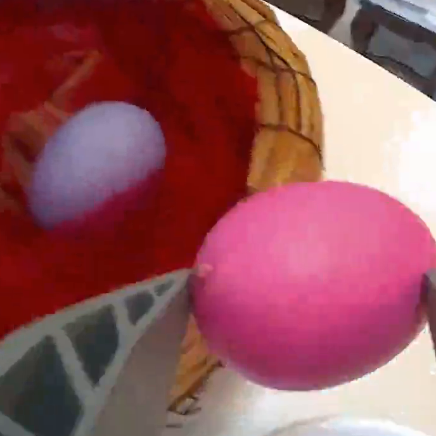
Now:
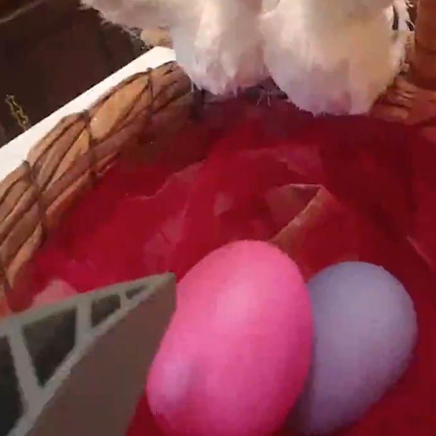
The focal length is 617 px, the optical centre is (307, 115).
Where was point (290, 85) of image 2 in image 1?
out of view
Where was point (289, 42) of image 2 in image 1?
out of view
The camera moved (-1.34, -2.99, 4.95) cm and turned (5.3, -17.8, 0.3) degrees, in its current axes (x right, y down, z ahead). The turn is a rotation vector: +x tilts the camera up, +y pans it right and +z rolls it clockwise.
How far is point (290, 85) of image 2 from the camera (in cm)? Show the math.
Same point in image 1: out of view, so can't triangulate
Depth by eye ≈ 23.7 cm
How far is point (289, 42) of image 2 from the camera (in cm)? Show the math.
Same point in image 1: out of view, so can't triangulate
Depth by eye ≈ 22.4 cm
